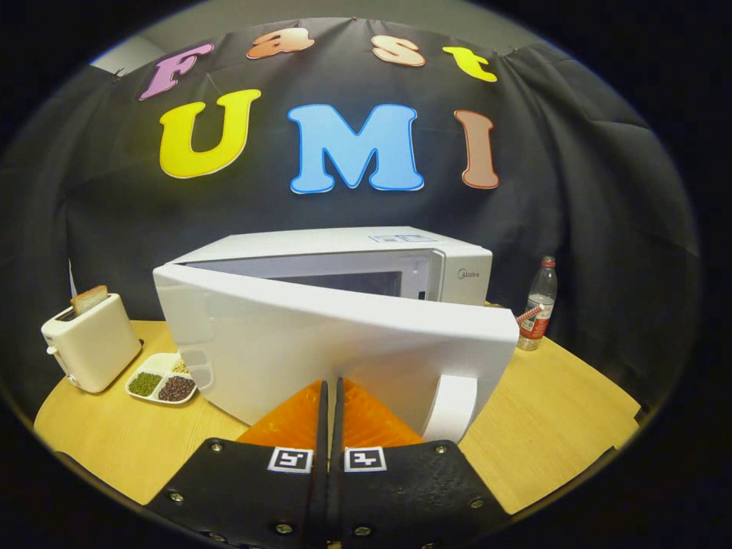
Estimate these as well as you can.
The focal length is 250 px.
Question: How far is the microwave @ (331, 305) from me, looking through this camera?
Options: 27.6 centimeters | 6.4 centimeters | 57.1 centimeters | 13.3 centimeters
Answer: 13.3 centimeters

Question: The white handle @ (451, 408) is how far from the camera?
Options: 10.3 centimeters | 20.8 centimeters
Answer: 10.3 centimeters

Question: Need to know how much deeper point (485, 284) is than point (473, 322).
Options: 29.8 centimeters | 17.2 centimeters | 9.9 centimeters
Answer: 17.2 centimeters

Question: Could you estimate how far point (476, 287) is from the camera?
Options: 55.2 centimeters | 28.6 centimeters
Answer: 28.6 centimeters

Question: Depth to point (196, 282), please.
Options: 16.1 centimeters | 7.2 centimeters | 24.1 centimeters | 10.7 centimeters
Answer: 16.1 centimeters

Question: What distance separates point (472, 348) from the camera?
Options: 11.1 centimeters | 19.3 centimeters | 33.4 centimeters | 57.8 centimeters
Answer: 11.1 centimeters

